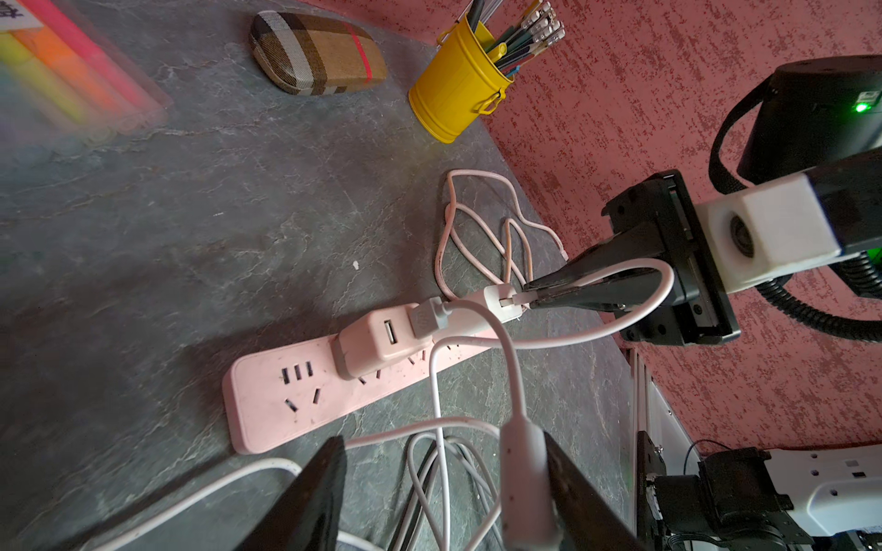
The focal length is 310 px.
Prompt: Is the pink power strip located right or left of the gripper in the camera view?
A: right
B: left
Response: B: left

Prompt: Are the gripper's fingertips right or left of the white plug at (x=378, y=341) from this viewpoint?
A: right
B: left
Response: A: right

